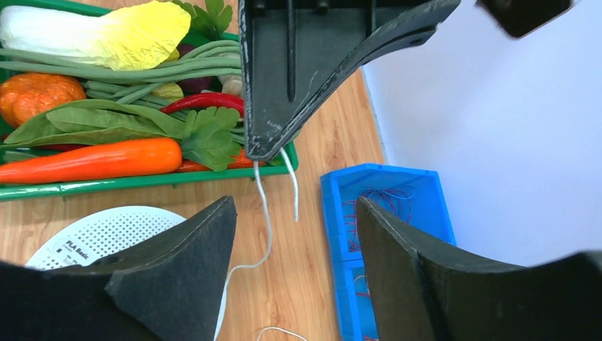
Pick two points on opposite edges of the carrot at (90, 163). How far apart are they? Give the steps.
True span ≈ 3.5 cm
Edges: (89, 146), (92, 179)
Apparent span = √((92 - 89)² + (179 - 146)²) = 33 px
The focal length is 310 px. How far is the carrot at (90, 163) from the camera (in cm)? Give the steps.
Depth = focal length · true span / apparent span = 310 · 3.5 / 33 = 32.9 cm
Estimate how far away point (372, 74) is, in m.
0.780
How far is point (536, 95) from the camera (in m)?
0.499
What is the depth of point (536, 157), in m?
0.498
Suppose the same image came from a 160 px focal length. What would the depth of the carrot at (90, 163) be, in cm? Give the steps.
Depth = focal length · true span / apparent span = 160 · 3.5 / 33 = 17.0 cm
